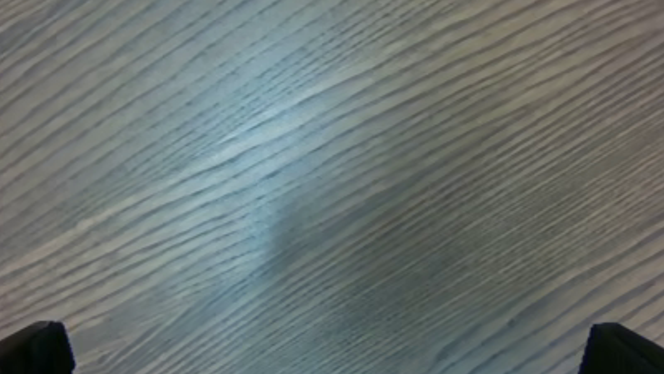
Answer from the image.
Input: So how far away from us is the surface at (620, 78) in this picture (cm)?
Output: 31.0 cm
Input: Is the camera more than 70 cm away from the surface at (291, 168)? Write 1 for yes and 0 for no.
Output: 0
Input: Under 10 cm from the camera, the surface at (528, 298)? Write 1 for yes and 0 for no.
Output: 0
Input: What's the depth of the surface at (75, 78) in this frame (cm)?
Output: 30.3 cm
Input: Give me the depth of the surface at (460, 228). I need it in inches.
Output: 12.3 in
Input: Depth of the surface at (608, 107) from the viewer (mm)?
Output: 311 mm
